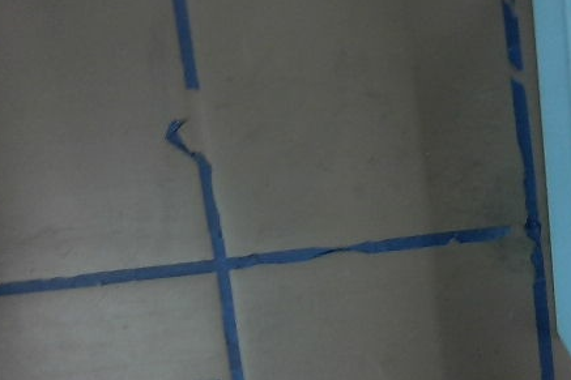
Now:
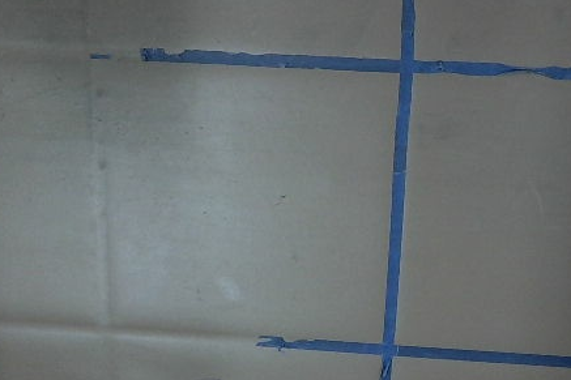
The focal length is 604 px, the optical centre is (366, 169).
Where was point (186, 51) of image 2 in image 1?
[1, 285]
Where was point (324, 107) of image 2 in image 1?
[148, 318]
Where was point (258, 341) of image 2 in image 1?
out of view
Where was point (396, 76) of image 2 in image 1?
[213, 276]
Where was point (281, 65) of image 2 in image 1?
[97, 284]
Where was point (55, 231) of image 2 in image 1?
out of view
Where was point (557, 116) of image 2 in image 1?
[380, 289]
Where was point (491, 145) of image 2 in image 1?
[322, 328]
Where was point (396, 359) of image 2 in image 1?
out of view
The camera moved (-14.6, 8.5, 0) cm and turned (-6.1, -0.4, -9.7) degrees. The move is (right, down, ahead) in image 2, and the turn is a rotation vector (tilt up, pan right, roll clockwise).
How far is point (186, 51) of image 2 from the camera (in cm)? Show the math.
Same point in image 1: (1, 285)
Lens distortion: small
Without the rotation = (1, 285) rotated by (6.1, 0.4, 9.7) degrees = (1, 158)
Disparity in x = 1 − 186 = -185 px
Pixels from centre = 1 − 366 = -365 px
Depth = (focal length × move right − pixels from centre × move ahead) / disparity = (604 × (-14.6) − (-365) × 0) / (-185) = (-8818.4 − 0) / (-185) = -8818.4 / (-185) = 47.7 cm
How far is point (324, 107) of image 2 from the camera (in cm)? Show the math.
Same point in image 1: (148, 318)
Lens distortion: small
Without the rotation = (148, 318) rotated by (6.1, 0.4, 9.7) degrees = (140, 214)
Disparity in x = 140 − 324 = -184 px
Pixels from centre = 140 − 366 = -226 px
Depth = (focal length × move right − pixels from centre × move ahead) / disparity = (604 × (-14.6) − (-226) × 0) / (-184) = (-8818.4 − 0) / (-184) = -8818.4 / (-184) = 47.9 cm
